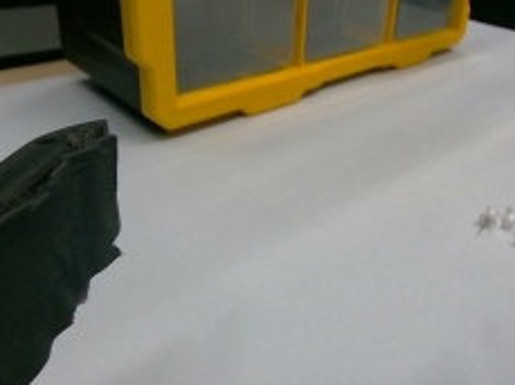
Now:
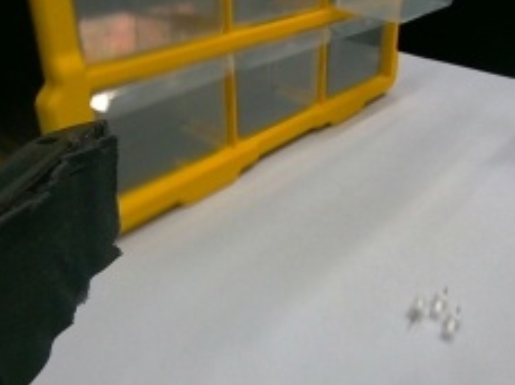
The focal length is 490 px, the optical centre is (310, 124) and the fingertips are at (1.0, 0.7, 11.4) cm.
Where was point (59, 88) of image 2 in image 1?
out of view
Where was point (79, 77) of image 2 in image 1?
out of view
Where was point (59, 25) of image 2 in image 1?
out of view
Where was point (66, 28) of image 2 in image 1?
out of view
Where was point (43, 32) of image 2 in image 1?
out of view
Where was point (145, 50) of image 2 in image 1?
out of view
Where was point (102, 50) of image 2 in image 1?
out of view
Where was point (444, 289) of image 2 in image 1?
out of view
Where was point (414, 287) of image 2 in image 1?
[484, 202]
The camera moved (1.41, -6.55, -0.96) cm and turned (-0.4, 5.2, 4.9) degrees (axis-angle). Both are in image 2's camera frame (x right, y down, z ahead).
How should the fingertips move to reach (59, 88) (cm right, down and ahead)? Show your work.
Same point in image 1: out of view, so can't triangulate
Estimated depth ≈ 26.9 cm
Right of the camera = (x − centre x) × depth ÷ focal length = (59 − 310) × 26.9 ÷ 490 = -13.8 cm
Down from the camera = (y − centre y) × depth ÷ focal length = (88 − 124) × 26.9 ÷ 490 = -2.0 cm
Offset = (right, down, depth) − fingertips = (-13.8, -2.0, 26.9) − (1.0, 0.7, 11.4) = (-14.8, -2.7, 15.5) cm
Would the fingertips close on that exact spot? no
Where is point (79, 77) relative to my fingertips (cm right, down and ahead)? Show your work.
Same point in image 1: out of view, so can't triangulate
Estimated depth ≈ 27.6 cm
Right of the camera = (x − centre x) × depth ÷ focal length = (79 − 310) × 27.6 ÷ 490 = -13.0 cm
Down from the camera = (y − centre y) × depth ÷ focal length = (77 − 124) × 27.6 ÷ 490 = -2.6 cm
Offset = (right, down, depth) − fingertips = (-13.0, -2.6, 27.6) − (1.0, 0.7, 11.4) = (-14.0, -3.3, 16.2) cm
Would the fingertips close on that exact spot? no
